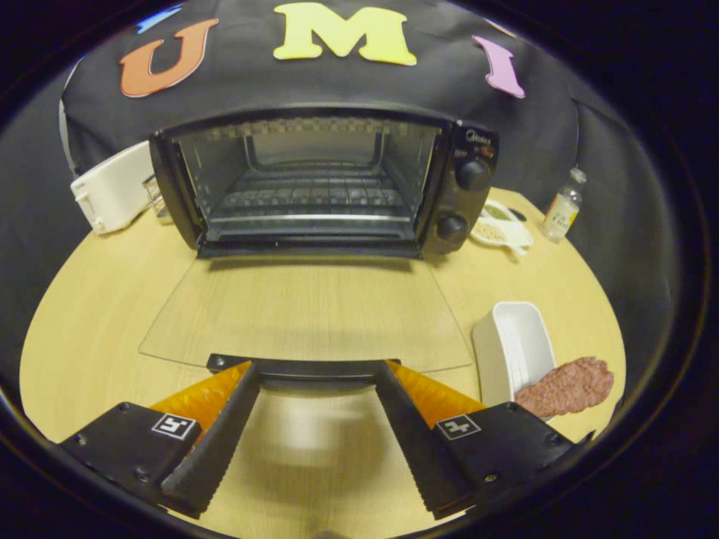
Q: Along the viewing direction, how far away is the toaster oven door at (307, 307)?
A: 23.0 cm.
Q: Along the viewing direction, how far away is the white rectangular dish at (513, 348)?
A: 20.3 cm.
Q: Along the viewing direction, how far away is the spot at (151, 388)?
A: 12.9 cm.
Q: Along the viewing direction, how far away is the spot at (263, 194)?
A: 30.1 cm.
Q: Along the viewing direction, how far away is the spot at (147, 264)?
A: 24.4 cm.
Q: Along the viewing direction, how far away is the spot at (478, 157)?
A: 18.5 cm.
